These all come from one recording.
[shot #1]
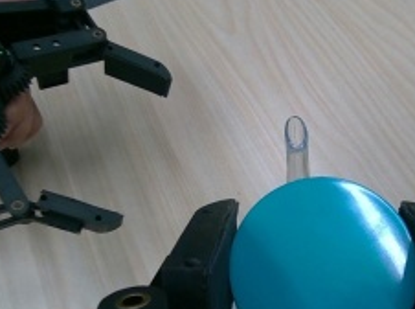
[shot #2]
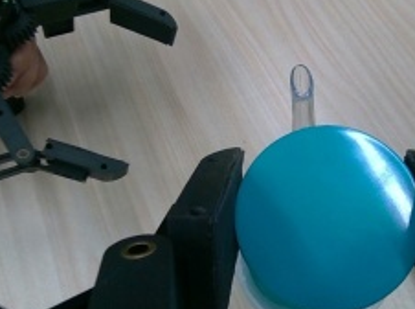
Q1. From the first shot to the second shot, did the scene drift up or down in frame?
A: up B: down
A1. A

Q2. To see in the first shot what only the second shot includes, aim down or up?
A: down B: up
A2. A

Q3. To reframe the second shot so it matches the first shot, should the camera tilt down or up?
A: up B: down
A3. A

